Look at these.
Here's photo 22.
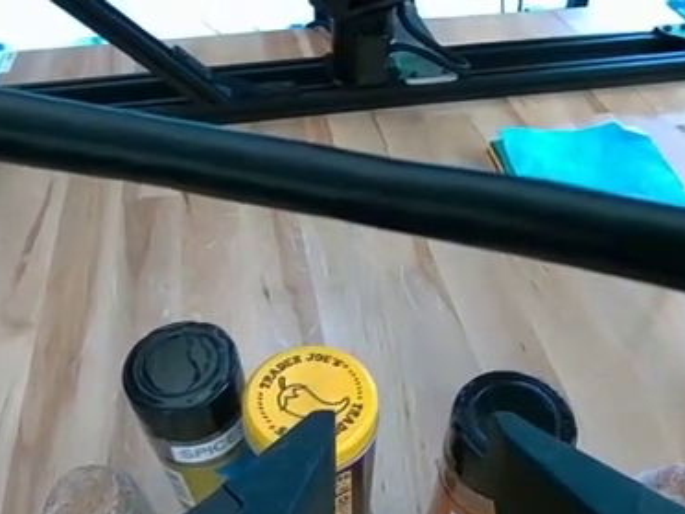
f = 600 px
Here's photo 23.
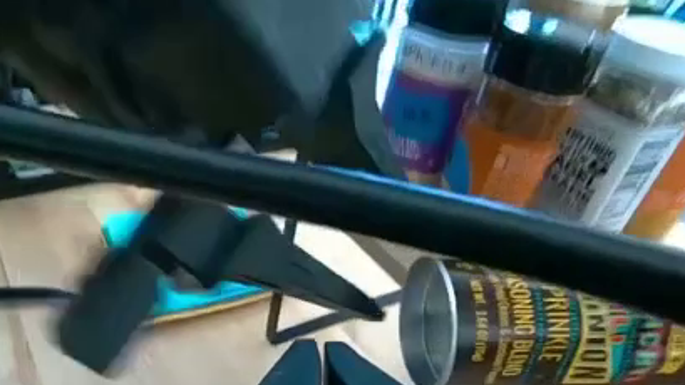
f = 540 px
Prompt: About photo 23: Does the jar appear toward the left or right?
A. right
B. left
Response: A. right

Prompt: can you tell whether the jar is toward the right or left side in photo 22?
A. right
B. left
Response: B. left

